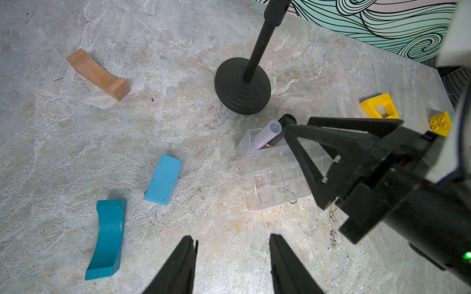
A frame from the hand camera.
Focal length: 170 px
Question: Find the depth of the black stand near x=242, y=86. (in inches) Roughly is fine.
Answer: About 12 inches.

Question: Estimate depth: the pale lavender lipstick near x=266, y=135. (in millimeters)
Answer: About 211 millimeters.

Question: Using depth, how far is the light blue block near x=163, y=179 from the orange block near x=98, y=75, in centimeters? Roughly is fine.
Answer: About 18 centimeters.

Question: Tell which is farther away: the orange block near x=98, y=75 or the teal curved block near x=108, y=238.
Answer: The orange block.

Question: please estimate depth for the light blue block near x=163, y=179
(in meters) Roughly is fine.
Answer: About 0.21 meters.

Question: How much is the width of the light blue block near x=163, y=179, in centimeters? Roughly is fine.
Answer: About 3 centimeters.

